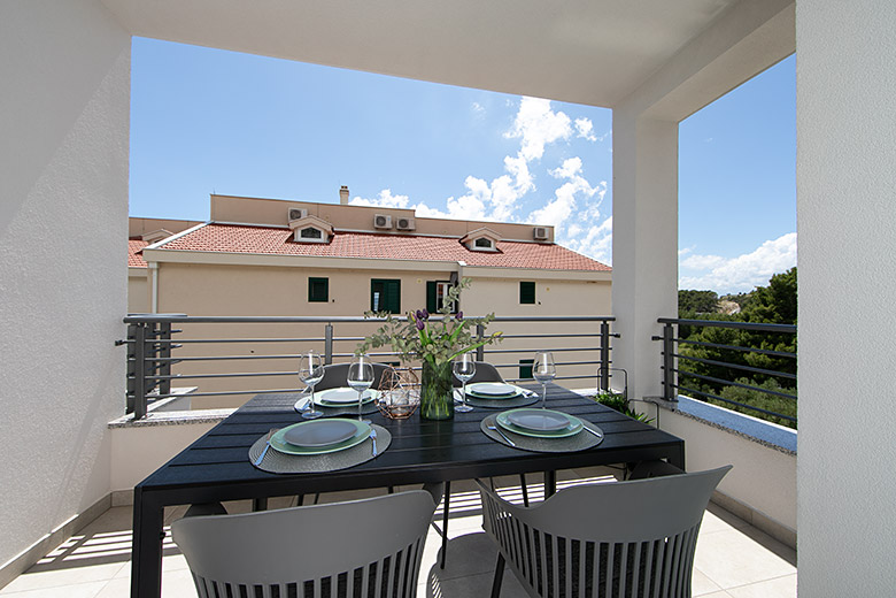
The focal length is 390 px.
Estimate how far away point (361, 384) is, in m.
1.420
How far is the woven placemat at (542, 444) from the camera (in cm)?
123.9
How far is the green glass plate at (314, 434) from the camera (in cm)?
118.3
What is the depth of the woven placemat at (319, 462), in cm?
110.2
